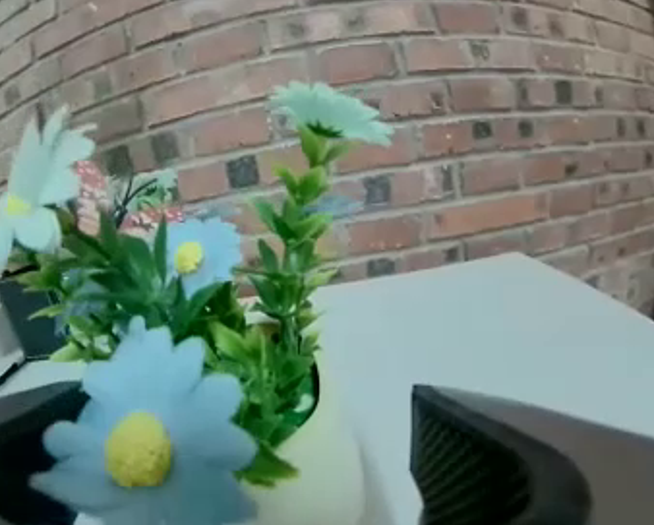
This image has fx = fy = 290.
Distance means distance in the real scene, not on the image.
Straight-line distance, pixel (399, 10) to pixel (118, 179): 46.5 centimeters.
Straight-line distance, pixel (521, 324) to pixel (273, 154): 33.6 centimeters.
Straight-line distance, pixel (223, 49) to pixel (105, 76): 18.0 centimeters.
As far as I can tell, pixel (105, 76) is 29.2 centimeters from the camera.
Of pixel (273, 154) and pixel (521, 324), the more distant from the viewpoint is pixel (273, 154).
